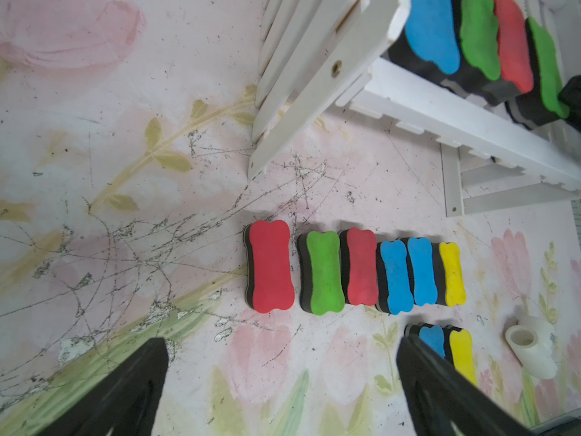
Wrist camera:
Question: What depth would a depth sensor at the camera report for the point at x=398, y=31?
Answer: 8.4 cm

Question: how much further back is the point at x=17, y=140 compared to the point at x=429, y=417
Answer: 7.9 cm

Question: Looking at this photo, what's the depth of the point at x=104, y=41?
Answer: 19.3 cm

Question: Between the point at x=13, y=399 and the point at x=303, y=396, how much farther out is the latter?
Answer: 7.8 cm

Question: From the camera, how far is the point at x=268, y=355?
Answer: 21.6 cm

